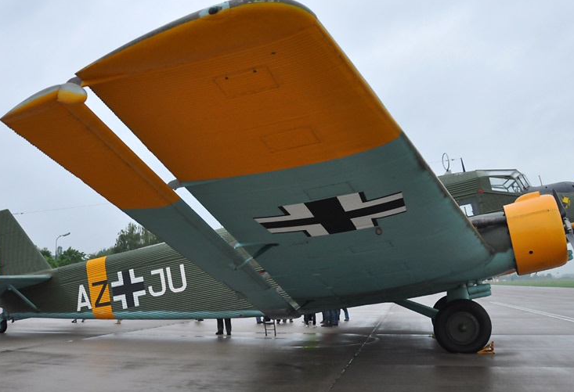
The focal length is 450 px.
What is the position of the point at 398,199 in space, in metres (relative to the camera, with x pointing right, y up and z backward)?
(1.00, -0.03, -4.13)

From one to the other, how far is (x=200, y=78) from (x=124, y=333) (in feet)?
30.4

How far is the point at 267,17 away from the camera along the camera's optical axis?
2433mm

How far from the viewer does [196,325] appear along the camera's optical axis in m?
13.0

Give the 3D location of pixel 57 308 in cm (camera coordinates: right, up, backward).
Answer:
(-501, -246, -953)

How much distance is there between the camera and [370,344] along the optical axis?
308 inches

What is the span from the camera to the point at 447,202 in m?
4.40

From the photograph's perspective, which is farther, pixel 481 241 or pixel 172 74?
pixel 481 241

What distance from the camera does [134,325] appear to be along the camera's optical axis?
13.1 meters

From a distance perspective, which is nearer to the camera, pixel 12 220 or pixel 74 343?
pixel 74 343

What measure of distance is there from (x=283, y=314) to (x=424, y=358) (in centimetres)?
200

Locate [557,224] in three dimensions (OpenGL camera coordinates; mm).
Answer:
(3367, -365, -5866)

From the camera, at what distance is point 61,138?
3.21 meters

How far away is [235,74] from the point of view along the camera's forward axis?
279cm

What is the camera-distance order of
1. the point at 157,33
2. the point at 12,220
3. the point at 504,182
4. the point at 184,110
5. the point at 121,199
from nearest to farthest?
the point at 157,33, the point at 184,110, the point at 121,199, the point at 504,182, the point at 12,220

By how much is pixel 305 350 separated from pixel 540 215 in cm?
387

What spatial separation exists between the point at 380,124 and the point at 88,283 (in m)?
8.05

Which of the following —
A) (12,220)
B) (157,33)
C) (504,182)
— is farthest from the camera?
(12,220)

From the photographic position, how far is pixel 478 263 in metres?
5.88

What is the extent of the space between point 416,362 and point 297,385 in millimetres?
2000

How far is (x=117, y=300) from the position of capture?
878 cm

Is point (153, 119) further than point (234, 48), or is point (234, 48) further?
point (153, 119)

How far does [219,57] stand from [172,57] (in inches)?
11.0
